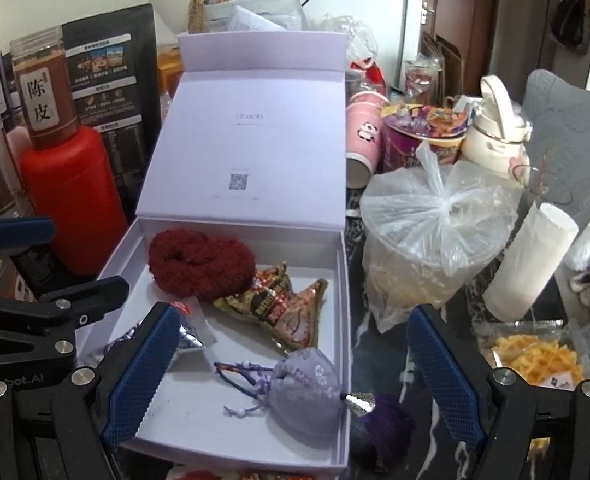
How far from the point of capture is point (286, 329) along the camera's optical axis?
0.886 ft

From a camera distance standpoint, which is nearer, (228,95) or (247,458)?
(247,458)

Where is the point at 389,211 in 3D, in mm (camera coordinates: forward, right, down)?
(293, 85, -24)

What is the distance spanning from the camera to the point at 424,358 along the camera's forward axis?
10.1 cm

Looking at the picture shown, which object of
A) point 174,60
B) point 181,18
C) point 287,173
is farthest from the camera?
point 181,18

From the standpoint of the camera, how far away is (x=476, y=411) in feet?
0.225

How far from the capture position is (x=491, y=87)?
34.8 centimetres

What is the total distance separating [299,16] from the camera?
47.8 cm

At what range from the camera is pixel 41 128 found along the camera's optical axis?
0.246 meters

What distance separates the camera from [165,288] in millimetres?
299

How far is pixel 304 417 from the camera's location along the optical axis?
0.203 m

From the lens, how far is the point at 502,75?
2624mm

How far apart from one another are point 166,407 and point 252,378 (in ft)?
0.255

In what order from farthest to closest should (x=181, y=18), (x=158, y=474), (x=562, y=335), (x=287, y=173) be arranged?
(x=181, y=18) > (x=287, y=173) > (x=562, y=335) > (x=158, y=474)

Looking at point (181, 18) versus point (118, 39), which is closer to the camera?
point (118, 39)

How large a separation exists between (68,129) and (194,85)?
188mm

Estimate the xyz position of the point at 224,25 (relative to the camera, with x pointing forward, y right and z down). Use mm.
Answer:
(520, -132, -391)

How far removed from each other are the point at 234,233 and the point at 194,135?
13.2 cm

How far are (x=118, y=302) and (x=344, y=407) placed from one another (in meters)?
0.150

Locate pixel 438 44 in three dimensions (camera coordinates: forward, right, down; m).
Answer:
(1.097, 0.585, -0.773)

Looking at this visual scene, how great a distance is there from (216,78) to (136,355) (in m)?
0.406

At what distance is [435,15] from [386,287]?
378.8cm

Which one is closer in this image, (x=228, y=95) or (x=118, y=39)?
(x=118, y=39)
